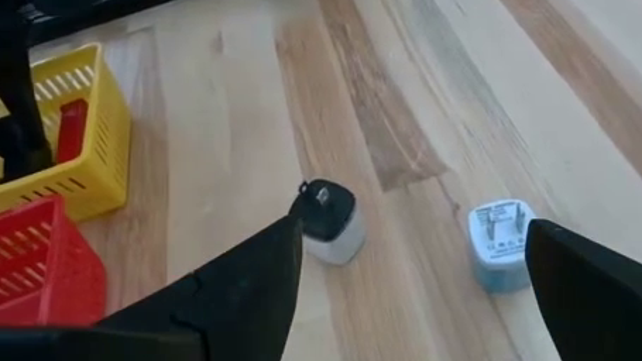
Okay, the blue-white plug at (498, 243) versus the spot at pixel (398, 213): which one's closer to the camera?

the blue-white plug at (498, 243)

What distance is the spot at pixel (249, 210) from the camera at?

11.1 inches

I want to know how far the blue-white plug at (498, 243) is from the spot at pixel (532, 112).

4.5 inches

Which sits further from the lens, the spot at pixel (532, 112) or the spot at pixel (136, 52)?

the spot at pixel (136, 52)

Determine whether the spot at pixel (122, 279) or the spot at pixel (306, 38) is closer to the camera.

the spot at pixel (122, 279)

